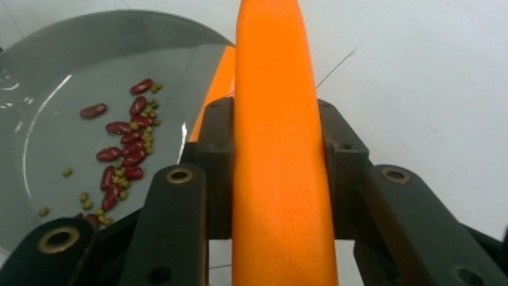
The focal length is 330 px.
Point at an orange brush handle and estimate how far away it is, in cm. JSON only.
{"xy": [284, 255], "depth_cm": 6.9}
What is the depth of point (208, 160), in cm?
7.8
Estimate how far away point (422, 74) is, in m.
0.23
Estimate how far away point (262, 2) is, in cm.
11.0
